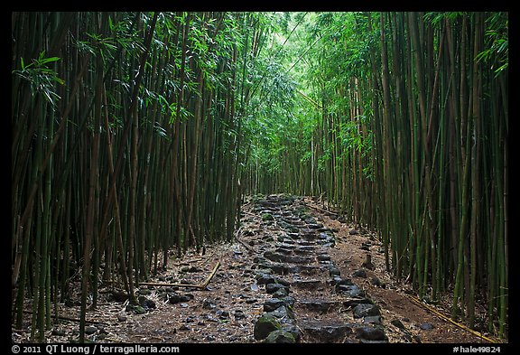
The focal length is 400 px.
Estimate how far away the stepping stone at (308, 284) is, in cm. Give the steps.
Edges: (291, 284), (321, 284)
True span ≈ 26.8 cm
Apparent span = 321 − 291 = 30 px
Distance from the camera = focal length × true span / apparent span = 400 × 26.8 / 30 = 357.3 cm
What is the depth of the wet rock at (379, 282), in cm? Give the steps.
Edges: (371, 277), (386, 287)
True span ≈ 15.8 cm
Apparent span = √((386 − 371)² + (287 − 277)²) = 18 px
Distance from the camera = focal length × true span / apparent span = 400 × 15.8 / 18 = 351.1 cm
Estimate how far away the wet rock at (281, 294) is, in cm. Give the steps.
Edges: (272, 294), (288, 294)
True span ≈ 12.3 cm
Apparent span = 288 − 272 = 16 px
Distance from the camera = focal length × true span / apparent span = 400 × 12.3 / 16 = 307.5 cm
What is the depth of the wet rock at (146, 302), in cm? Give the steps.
Edges: (138, 298), (155, 307)
True span ≈ 13.6 cm
Apparent span = √((155 − 138)² + (307 − 298)²) = 19 px
Distance from the camera = focal length × true span / apparent span = 400 × 13.6 / 19 = 286.3 cm
